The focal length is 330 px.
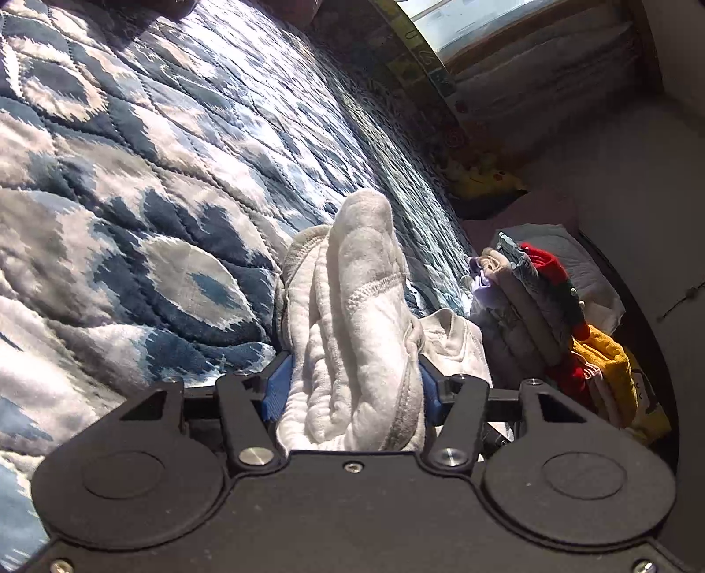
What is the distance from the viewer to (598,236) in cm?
125.5

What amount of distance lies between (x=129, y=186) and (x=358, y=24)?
1.637 metres

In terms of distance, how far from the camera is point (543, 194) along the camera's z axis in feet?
4.561

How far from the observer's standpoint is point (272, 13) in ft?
2.314

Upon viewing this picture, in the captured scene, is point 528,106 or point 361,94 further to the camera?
point 528,106

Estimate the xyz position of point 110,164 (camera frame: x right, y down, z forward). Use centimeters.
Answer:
(-10.7, -5.3, 10.8)

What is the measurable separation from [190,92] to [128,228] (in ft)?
0.467

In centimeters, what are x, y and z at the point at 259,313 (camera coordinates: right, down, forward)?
(-4.6, 1.4, 15.4)

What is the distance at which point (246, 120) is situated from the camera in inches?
9.42

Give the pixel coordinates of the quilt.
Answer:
(132, 185)

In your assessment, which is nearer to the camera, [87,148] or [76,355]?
[76,355]

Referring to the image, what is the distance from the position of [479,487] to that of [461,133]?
192.8cm

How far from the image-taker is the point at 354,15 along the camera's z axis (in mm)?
1175

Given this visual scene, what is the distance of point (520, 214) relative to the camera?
4.515 ft

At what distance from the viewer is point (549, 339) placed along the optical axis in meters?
0.540

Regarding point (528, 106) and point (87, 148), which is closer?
point (87, 148)

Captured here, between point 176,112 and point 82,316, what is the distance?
0.147 metres

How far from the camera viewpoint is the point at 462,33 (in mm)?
1300
